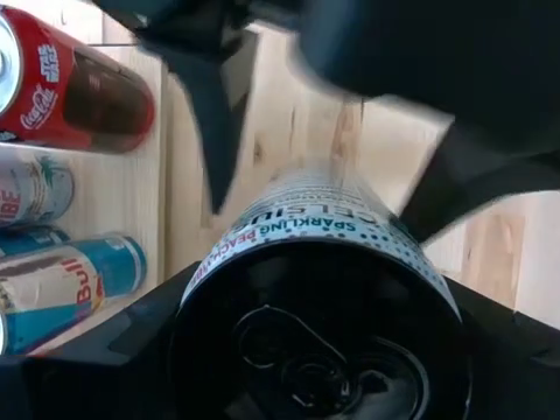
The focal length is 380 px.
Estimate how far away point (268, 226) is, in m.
0.076
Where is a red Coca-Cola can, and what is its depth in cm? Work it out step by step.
Pixel: (26, 85)
Edge pixels: (3, 141), (61, 33)
Size in pixels = sqrt((61 - 3)^2 + (141 - 33)^2) = 123 px
True size ≈ 6.0 cm
Depth = focal length * true size / size in pixels = 380 * 6.0 / 123 = 18.5 cm
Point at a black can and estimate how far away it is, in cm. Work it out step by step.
Pixel: (319, 333)
Edge pixels: (186, 292), (449, 292)
Size in pixels = 449 - 186 = 263 px
True size ≈ 5.0 cm
Depth = focal length * true size / size in pixels = 380 * 5.0 / 263 = 7.2 cm
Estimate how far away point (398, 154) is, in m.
0.303
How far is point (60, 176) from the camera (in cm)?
28.2
